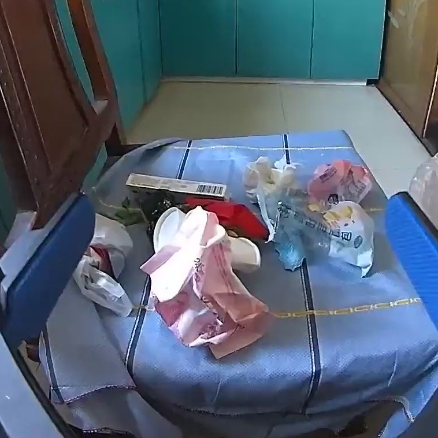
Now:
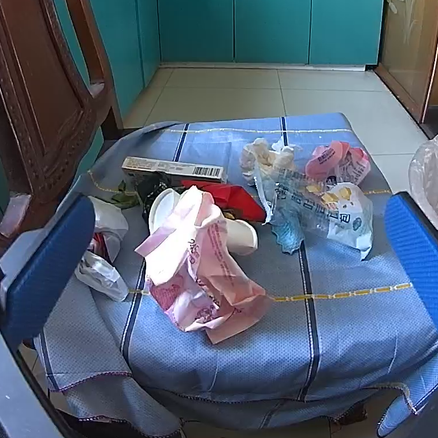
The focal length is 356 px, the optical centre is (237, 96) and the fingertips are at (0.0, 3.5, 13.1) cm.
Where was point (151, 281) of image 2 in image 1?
[156, 297]
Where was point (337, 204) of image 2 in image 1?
[338, 222]
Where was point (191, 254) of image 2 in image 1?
[196, 273]
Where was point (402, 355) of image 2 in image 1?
[402, 369]
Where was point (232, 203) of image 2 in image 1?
[235, 221]
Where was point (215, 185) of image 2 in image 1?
[218, 203]
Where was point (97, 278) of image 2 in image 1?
[102, 294]
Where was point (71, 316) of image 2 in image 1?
[76, 331]
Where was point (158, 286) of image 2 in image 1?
[162, 303]
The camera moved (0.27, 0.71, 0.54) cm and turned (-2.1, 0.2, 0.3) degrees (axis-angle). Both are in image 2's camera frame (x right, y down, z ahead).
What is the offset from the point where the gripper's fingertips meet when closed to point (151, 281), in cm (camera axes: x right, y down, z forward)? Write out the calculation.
Match in image 1: (156, 297)
Lens distortion: too large to triangulate
Depth ≈ 25.8 cm
Right of the camera ≈ -7.1 cm
Down from the camera ≈ 15.2 cm
Offset = (right, down, depth) - fingertips = (-7.1, 15.2, 25.8) - (0.0, 3.5, 13.1) = (-7.1, 11.7, 12.7) cm
Would closing now pinch that exact spot? no
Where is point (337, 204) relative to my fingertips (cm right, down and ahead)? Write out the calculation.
Match in image 1: (338, 222)
Lens distortion: too large to triangulate
Depth ≈ 34.7 cm
Right of the camera ≈ 10.3 cm
Down from the camera ≈ 11.2 cm
Offset = (right, down, depth) - fingertips = (10.3, 11.2, 34.7) - (0.0, 3.5, 13.1) = (10.3, 7.7, 21.6) cm
Would closing now pinch that exact spot? no
